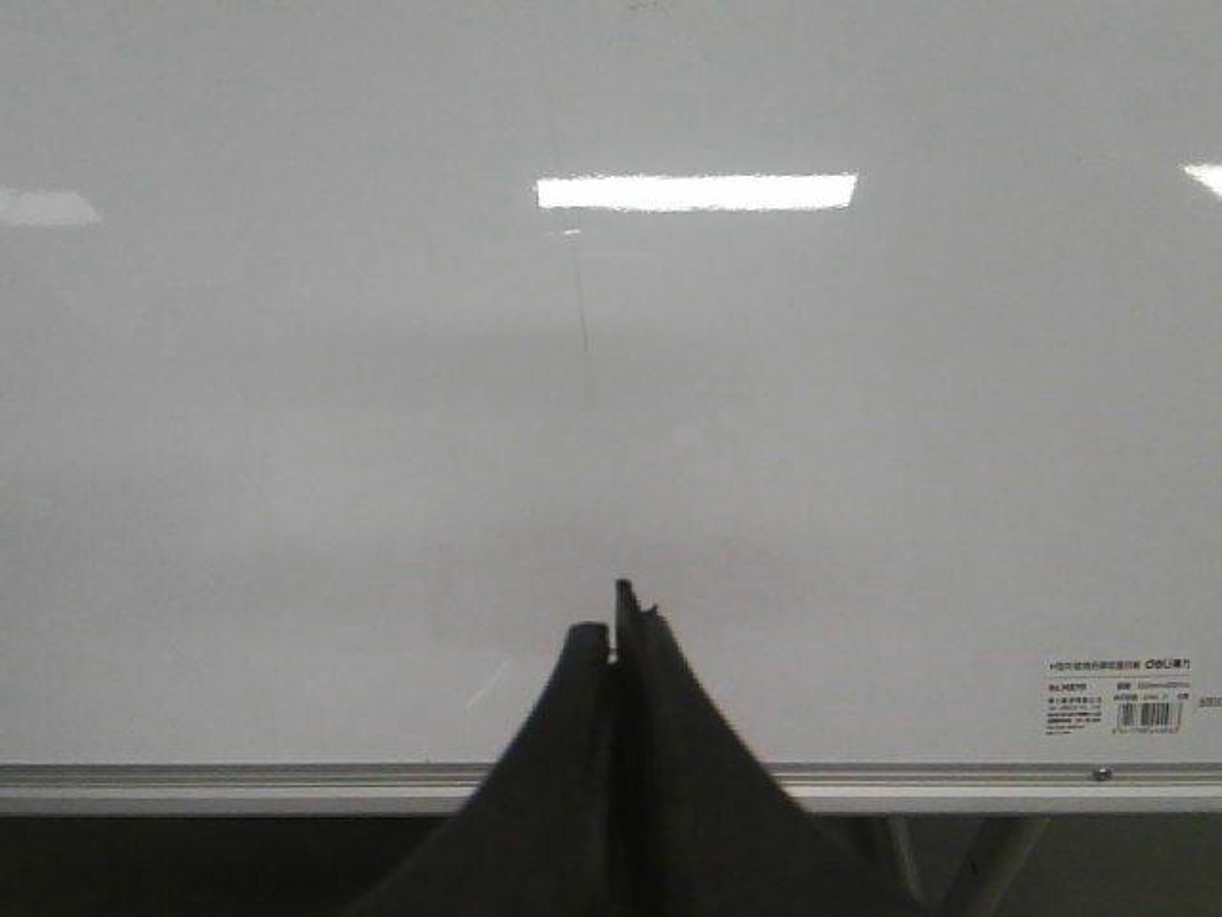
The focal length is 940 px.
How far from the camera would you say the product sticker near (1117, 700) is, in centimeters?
Roughly 31.5 cm
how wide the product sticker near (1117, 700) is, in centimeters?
Roughly 2.6 cm
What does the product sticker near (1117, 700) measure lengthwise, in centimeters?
Roughly 4.8 cm
